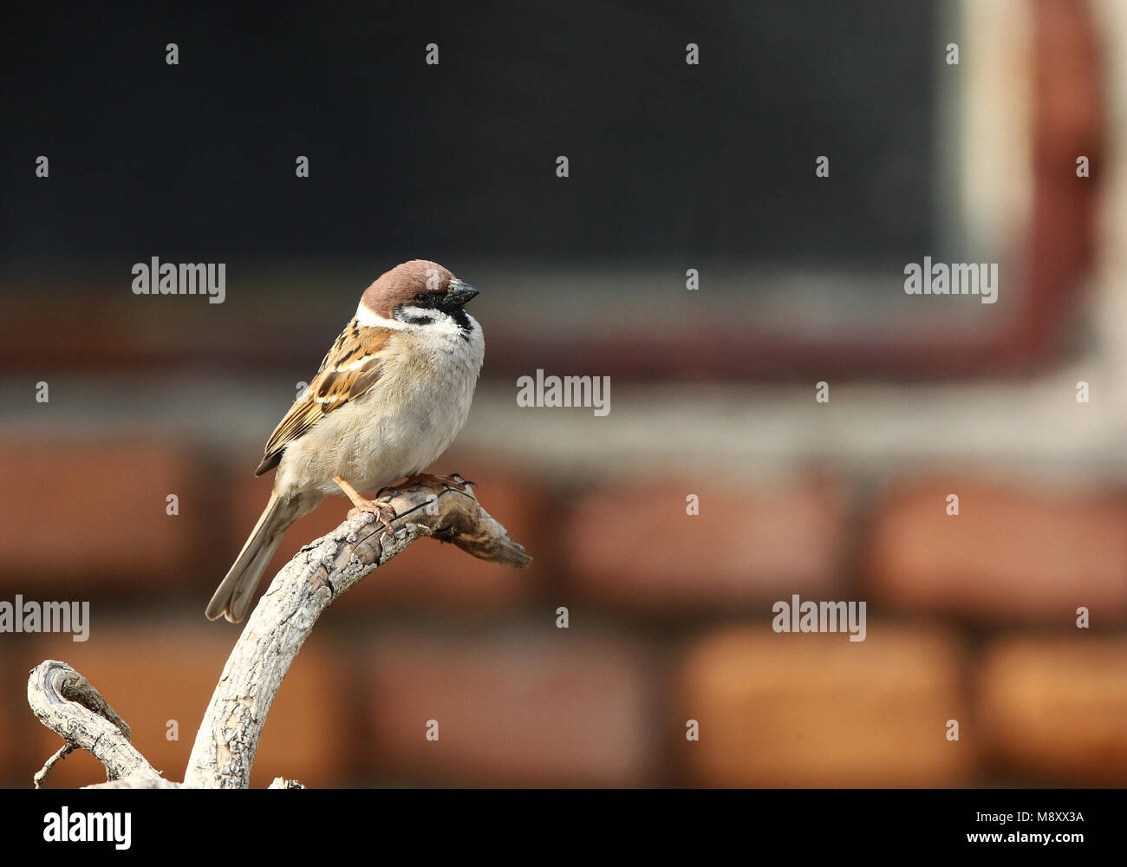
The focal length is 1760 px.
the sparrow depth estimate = 59.4 cm
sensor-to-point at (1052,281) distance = 70.4 cm
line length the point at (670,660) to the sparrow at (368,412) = 17.8 cm
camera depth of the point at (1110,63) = 69.8 cm
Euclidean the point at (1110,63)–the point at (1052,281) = 8.9 cm
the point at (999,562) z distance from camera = 70.3 cm
